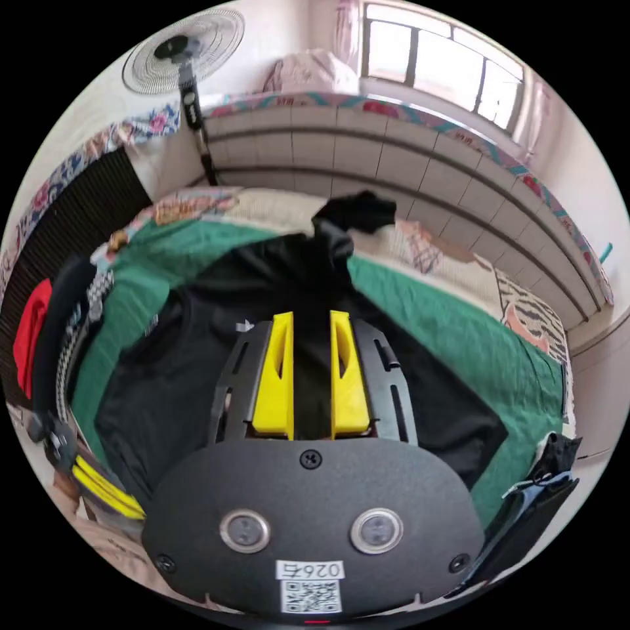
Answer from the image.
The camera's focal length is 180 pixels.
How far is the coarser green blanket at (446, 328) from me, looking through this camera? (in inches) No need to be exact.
Around 15 in.
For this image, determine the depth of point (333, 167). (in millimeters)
907 mm, roughly.
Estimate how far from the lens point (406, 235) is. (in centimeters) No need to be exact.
Its depth is about 54 cm.
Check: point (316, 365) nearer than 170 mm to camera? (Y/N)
N
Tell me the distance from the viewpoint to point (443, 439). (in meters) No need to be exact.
It's roughly 0.26 m from the lens.
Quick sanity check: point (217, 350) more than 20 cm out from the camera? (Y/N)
Y
